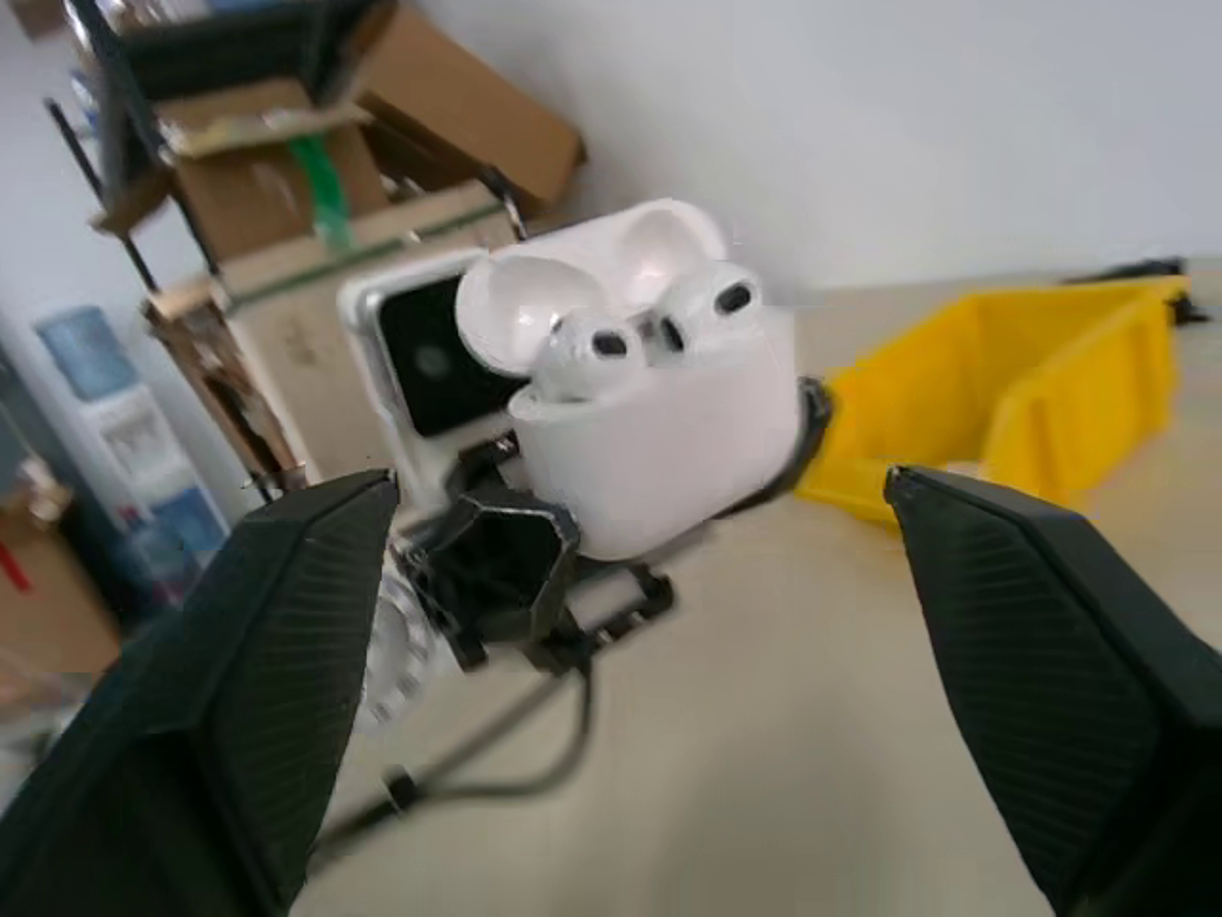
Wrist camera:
(1) width check, the earbud at x=711, y=306 vs 5 centimeters: is it wider
Solution: no
